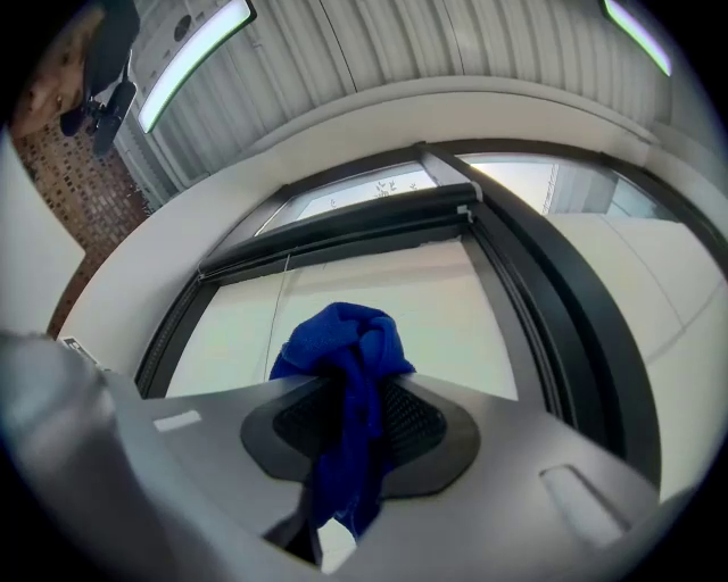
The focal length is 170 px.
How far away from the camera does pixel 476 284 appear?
257mm

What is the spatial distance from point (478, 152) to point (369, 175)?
0.682m

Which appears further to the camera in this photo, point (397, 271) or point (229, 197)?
point (229, 197)

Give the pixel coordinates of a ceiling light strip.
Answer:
(193, 51)

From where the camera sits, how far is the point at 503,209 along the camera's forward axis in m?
0.213

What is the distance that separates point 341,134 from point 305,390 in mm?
1246

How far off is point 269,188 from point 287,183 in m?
0.186

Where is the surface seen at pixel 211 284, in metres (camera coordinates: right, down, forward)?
(-0.564, -0.008, 0.506)

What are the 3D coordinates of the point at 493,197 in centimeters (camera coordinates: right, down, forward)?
(22.4, -15.6, 23.7)

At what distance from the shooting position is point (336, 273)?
1.240ft

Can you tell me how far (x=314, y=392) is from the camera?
2.90 inches

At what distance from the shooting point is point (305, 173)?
3.365 ft

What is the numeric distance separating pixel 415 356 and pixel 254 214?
3.343 ft

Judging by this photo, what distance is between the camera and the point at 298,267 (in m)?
0.430

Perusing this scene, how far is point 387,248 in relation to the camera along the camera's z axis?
1.186 feet

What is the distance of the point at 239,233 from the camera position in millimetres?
707

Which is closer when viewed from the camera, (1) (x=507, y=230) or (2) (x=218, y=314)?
(1) (x=507, y=230)

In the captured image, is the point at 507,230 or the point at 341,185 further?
the point at 341,185
